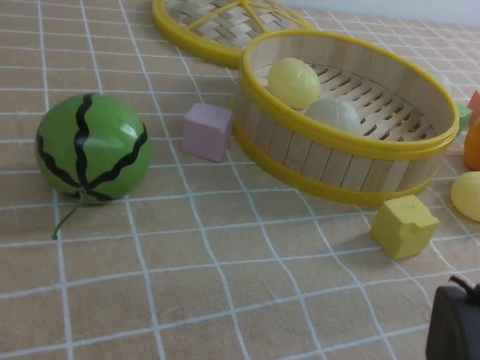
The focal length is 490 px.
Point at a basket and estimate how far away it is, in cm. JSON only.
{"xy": [349, 141], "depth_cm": 39.2}
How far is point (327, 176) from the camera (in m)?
0.418
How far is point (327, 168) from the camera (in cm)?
41.2
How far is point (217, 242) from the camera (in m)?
0.360
